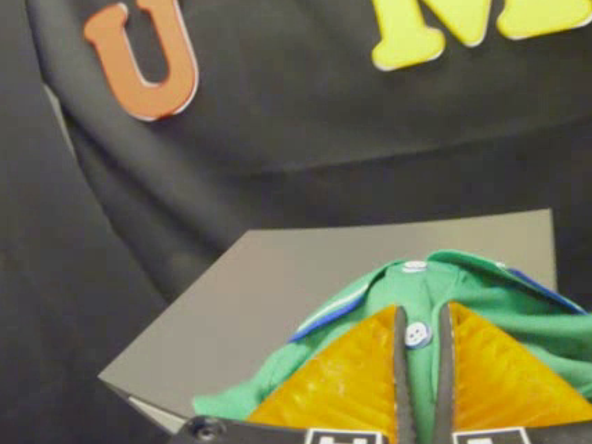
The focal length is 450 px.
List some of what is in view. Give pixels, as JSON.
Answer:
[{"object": "green shirt", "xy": [500, 306]}]

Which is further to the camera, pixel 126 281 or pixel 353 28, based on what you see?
pixel 126 281

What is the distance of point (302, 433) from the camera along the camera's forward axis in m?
0.080

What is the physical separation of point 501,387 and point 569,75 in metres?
0.637

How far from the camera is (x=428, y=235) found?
43.5 centimetres

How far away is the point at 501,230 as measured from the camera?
0.394 meters

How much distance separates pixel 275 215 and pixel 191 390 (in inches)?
23.13

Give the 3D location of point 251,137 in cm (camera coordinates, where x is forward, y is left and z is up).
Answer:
(79.2, 8.4, 16.9)

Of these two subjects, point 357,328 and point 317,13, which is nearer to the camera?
point 357,328

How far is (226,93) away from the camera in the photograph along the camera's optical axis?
75.2 centimetres

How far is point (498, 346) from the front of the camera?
11.2 cm

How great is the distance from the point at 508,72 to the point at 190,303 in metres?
0.561

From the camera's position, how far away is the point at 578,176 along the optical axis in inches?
24.58

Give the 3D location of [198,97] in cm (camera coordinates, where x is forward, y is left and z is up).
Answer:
(77.7, 18.8, 24.6)

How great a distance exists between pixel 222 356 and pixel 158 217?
713mm

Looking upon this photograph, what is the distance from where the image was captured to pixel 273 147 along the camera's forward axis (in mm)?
789

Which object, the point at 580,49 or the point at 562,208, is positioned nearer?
the point at 580,49

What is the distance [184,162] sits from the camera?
0.883 metres
